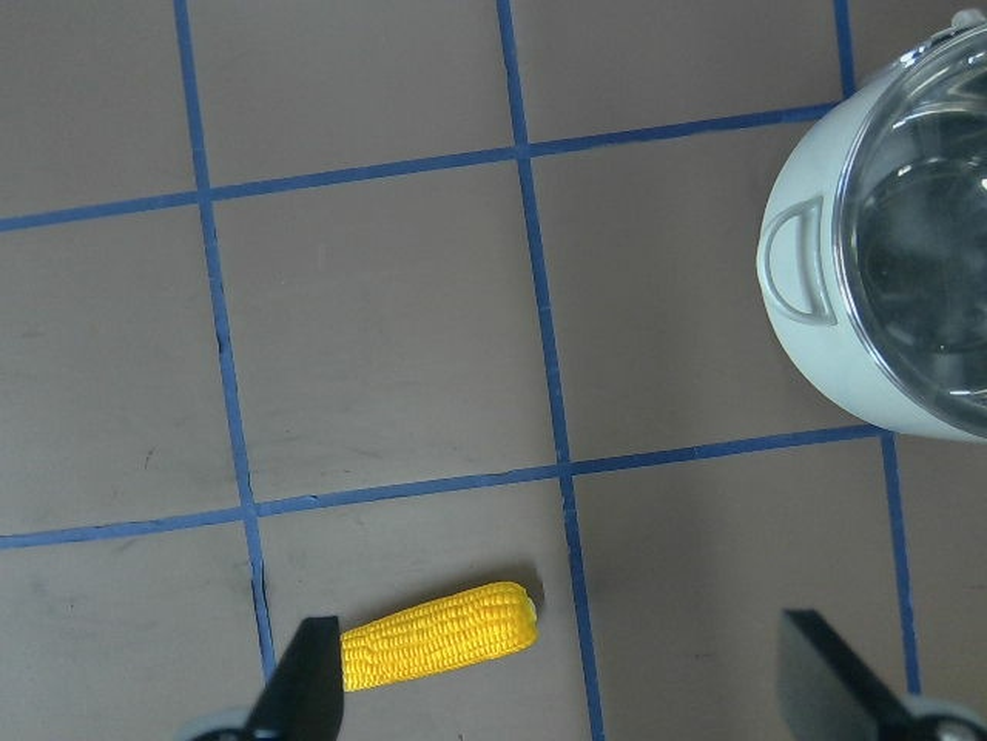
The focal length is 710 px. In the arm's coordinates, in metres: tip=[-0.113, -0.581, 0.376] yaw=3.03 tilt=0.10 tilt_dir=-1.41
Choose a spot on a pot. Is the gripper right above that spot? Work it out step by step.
Pot: at (818, 341)
Going straight down, the gripper lands at: (528, 443)
Error right in the image ≈ 0.180 m
Error up in the image ≈ 0.073 m
Image right, in the arm's axes = (cos(yaw), sin(yaw)) = (cos(3.03), sin(3.03)) = (-0.994, 0.111)
Image up, in the arm's axes = (-sin(yaw), cos(yaw)) = (-0.111, -0.994)
Move = error right × image right + error up × image up = 0.180 × (-0.994, 0.111) + 0.073 × (-0.111, -0.994) = (-0.187, -0.053) m
Target = tip + move = (-0.113, -0.581) + (-0.187, -0.053) = (-0.300, -0.634) m
Distance to move = √((-0.187)² + (-0.053)²) = 0.194 m
Lined up (within 0.02 m)? 0.194 ≥ 0.02, so no
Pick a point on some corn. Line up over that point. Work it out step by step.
Corn: at (440, 636)
Going straight down, the gripper lands at: (528, 443)
Error right in the image ≈ -0.063 m
Error up in the image ≈ -0.129 m
Image right, in the arm's axes = (cos(yaw), sin(yaw)) = (cos(3.03), sin(3.03)) = (-0.994, 0.111)
Image up, in the arm's axes = (-sin(yaw), cos(yaw)) = (-0.111, -0.994)
Move = error right × image right + error up × image up = -0.063 × (-0.994, 0.111) + (-0.129) × (-0.111, -0.994) = (0.077, 0.121) m
Target = tip + move = (-0.113, -0.581) + (0.077, 0.121) = (-0.036, -0.460) m
Distance to move = √(0.077² + 0.121²) = 0.143 m
Lined up already (within 0.02 m)? 0.143 ≥ 0.02, so no
